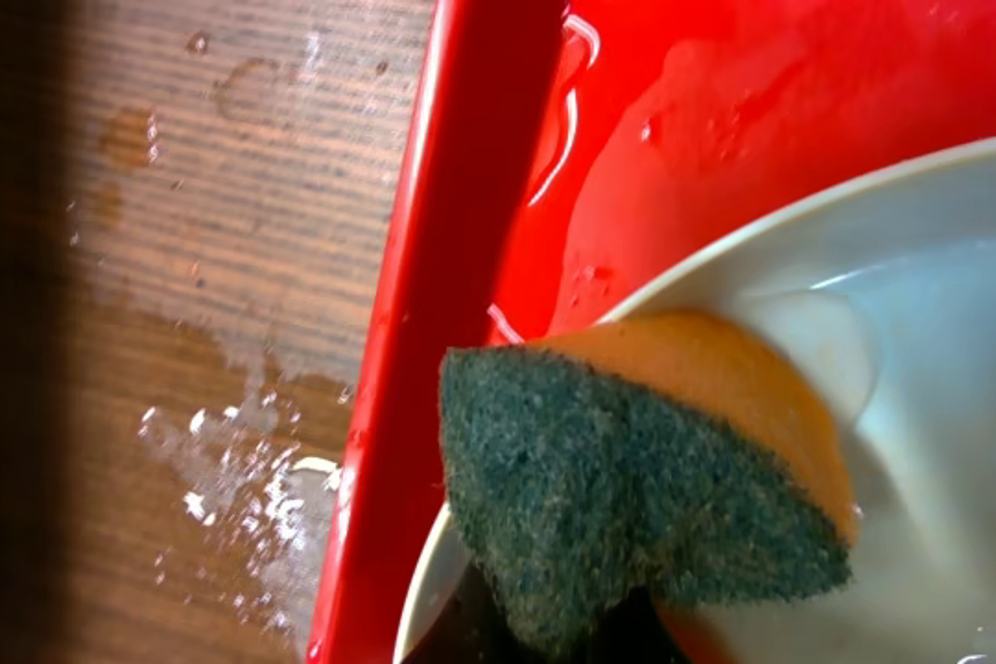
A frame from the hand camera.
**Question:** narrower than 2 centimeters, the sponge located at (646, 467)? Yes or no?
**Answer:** no

